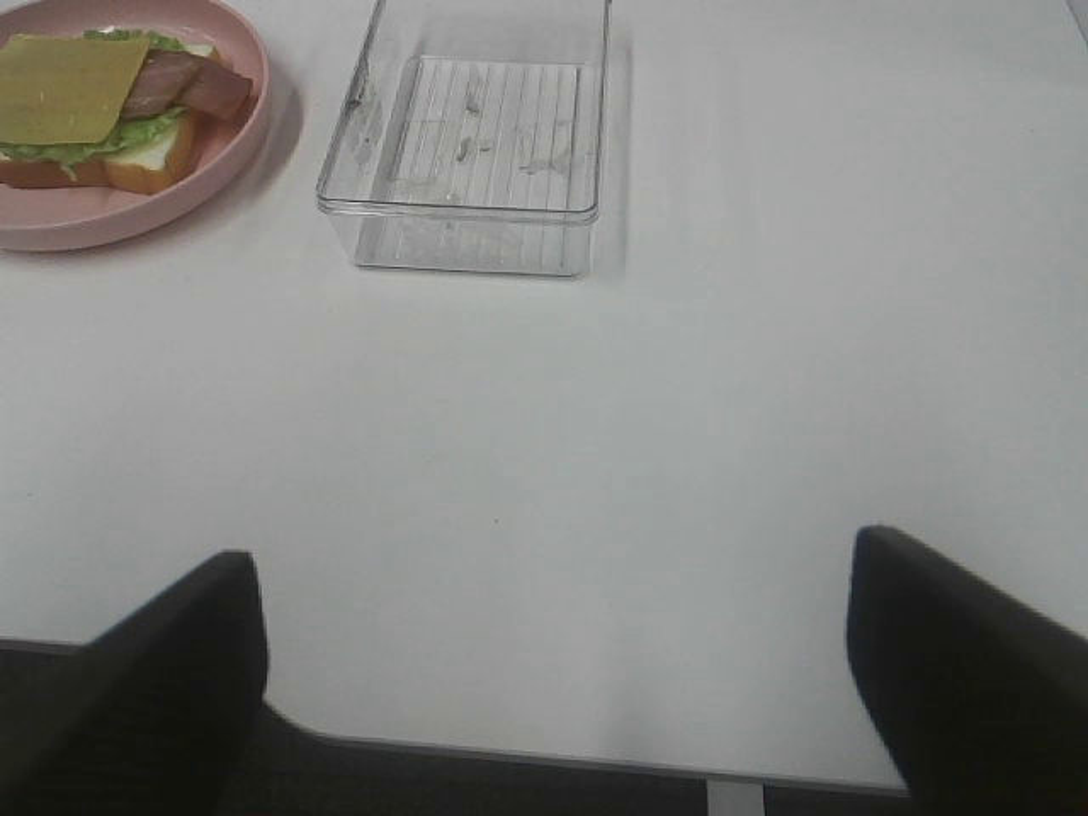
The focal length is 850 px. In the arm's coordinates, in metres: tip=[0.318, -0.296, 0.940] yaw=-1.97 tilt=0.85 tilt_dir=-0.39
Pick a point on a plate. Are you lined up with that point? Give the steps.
Plate: pixel (73, 216)
Going straight down, the gripper lands at: (537, 739)
Offset right in the picture ≈ -0.238 m
Offset up in the picture ≈ 0.253 m
Picture right, in the arm's axes = (cos(yaw), sin(yaw)) = (cos(-1.97), sin(-1.97)) = (-0.389, -0.921)
Picture up, in the arm's axes = (-sin(yaw), cos(yaw)) = (0.921, -0.389)
Move = offset right × picture right + offset up × picture up = -0.238 × (-0.389, -0.921) + 0.253 × (0.921, -0.389) = (0.326, 0.121) m
New position = tip + move = (0.318, -0.296) + (0.326, 0.121) = (0.644, -0.175) m
Distance to move = √(0.326² + 0.121²) = 0.348 m
Lined up (within 0.02 m)? 0.348 ≥ 0.02, so no
